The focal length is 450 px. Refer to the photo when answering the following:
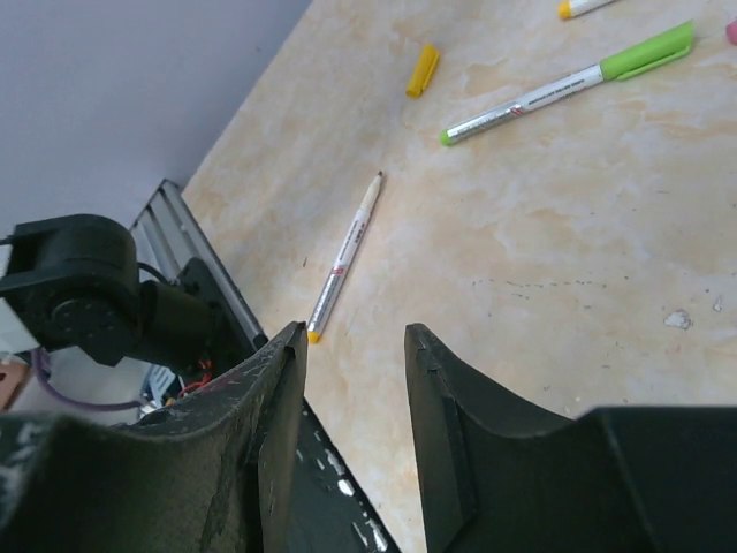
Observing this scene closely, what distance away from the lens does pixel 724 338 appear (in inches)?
6.79

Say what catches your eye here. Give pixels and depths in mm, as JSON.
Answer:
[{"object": "uncapped pen", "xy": [346, 256], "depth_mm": 317}]

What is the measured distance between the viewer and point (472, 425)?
0.230ft

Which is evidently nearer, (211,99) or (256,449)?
(256,449)

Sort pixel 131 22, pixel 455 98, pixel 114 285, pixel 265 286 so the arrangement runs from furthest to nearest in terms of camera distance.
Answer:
pixel 131 22 → pixel 265 286 → pixel 455 98 → pixel 114 285

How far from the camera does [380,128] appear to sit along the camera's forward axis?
1.170ft

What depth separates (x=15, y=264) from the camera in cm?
28.1

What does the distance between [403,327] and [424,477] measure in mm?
171

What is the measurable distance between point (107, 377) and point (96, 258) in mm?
264

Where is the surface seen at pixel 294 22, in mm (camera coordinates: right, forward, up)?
(-97, 588, 339)

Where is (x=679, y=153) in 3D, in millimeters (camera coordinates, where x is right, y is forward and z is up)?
(145, 208, 59)

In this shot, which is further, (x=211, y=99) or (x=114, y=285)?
(x=211, y=99)

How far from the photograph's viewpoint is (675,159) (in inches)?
8.20

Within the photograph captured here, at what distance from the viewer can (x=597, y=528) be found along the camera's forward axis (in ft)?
0.12

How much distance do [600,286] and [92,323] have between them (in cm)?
29.7

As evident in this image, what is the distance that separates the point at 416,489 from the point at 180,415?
17.9 cm

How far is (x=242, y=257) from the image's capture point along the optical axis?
1.361ft

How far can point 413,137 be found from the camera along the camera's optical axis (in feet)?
1.08
